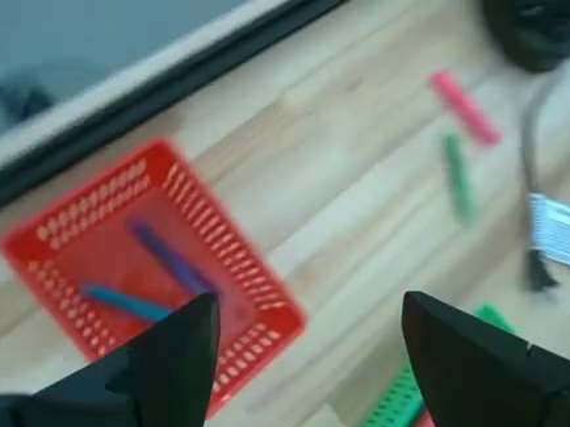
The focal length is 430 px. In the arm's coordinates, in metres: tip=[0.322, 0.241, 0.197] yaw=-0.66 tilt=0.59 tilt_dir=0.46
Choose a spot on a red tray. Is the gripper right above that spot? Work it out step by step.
Red tray: pixel (70, 248)
Going straight down, the gripper lands at: (211, 316)
Offset right in the picture: about -0.096 m
Offset up in the picture: about 0.044 m
Picture right, in the arm's axes = (cos(yaw), sin(yaw)) = (cos(-0.66), sin(-0.66)) = (0.790, -0.613)
Picture up, in the arm's axes = (-sin(yaw), cos(yaw)) = (0.613, 0.790)
Move = offset right * picture right + offset up * picture up = -0.096 * (0.790, -0.613) + 0.044 * (0.613, 0.790) = (-0.049, 0.094) m
Target = tip + move = (0.322, 0.241) + (-0.049, 0.094) = (0.273, 0.335) m
Distance to move = sqrt((-0.049)^2 + 0.094^2) = 0.106 m
Lined up (within 0.02 m)? 0.106 >= 0.02, so no
